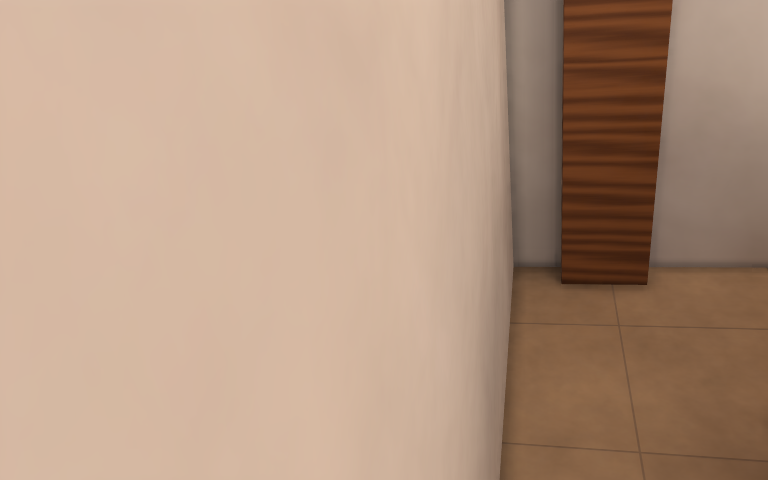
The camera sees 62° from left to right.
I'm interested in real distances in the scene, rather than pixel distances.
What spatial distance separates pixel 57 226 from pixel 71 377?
32mm

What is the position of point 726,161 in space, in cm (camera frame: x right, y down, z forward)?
(96.0, -22.0, 177.6)

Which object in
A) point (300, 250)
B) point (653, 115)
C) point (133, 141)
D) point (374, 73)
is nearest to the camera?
point (133, 141)

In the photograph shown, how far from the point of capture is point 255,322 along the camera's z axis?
220mm

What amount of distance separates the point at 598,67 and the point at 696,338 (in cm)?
76.1

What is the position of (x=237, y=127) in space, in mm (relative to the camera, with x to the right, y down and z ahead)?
(-48, -37, 208)

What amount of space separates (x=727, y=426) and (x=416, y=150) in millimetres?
1286

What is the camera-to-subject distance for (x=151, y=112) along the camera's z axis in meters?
0.162

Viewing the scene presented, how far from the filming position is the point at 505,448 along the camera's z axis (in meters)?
1.454

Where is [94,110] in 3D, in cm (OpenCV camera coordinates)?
(-6.5, -2.9, 14.1)

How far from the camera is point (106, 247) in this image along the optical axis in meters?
0.145

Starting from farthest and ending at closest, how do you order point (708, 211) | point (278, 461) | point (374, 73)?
point (708, 211), point (374, 73), point (278, 461)

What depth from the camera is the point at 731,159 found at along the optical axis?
177.0 cm

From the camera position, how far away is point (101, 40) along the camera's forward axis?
0.472 feet

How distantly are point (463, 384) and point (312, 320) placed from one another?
0.543 m

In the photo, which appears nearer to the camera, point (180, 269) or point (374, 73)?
point (180, 269)

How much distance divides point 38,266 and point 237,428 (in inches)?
3.95

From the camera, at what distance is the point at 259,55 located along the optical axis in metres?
0.224

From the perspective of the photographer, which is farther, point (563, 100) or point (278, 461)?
point (563, 100)

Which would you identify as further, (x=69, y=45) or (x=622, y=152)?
(x=622, y=152)

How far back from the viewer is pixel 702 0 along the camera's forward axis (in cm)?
158.5

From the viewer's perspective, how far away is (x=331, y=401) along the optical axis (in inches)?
11.70

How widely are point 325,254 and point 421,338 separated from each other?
0.244 metres
